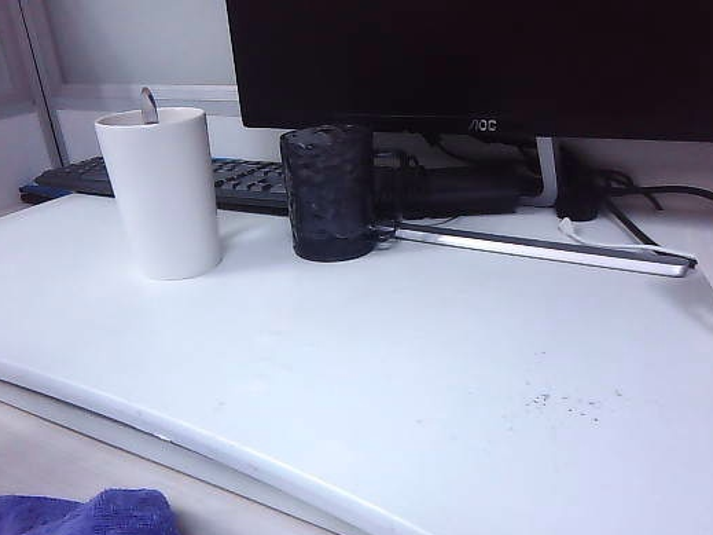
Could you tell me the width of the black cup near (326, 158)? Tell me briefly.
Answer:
The estimated width of the black cup near (326, 158) is 70 mm.
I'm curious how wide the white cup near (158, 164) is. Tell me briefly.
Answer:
The real width of the white cup near (158, 164) is roughly 73 mm.
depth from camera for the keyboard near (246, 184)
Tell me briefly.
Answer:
In this image, the depth of the keyboard near (246, 184) is roughly 653 mm.
